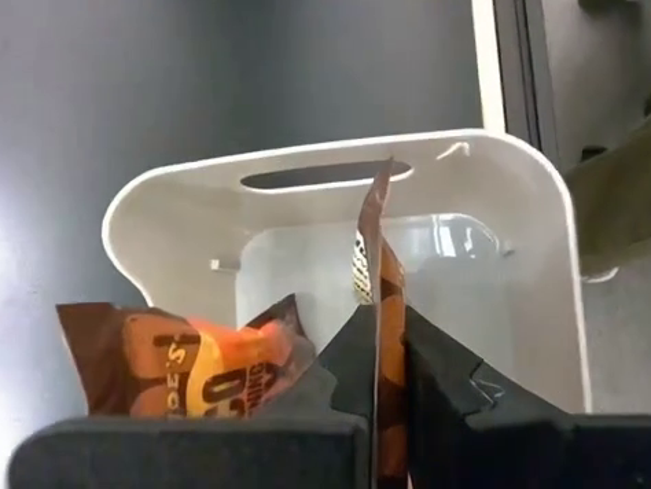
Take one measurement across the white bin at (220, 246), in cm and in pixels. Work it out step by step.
Physical size ~ 12.3 cm
Opposite edges: (142, 174), (579, 283)
Size in the image = sqrt((579 - 142)**2 + (283 - 174)**2) = 450 px
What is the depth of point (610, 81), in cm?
80.4
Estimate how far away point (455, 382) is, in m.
0.07
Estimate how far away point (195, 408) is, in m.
0.11
